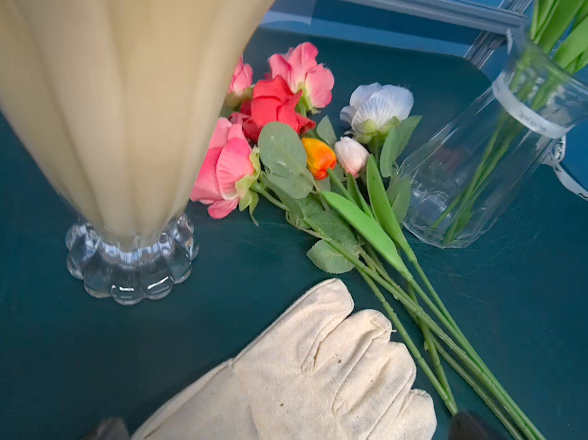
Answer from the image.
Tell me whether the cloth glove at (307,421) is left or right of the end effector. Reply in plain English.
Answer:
Right, as far as I can tell.
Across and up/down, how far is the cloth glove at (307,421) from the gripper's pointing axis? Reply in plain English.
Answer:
The gripper should go 1.1 cm right and 12.1 cm down.
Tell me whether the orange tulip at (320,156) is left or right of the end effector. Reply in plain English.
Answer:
Right, as far as I can tell.
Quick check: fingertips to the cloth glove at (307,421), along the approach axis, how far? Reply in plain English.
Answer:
8.1 cm forward.
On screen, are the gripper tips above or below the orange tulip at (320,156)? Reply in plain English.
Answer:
The gripper tips appear below the orange tulip at (320,156) in the shot.
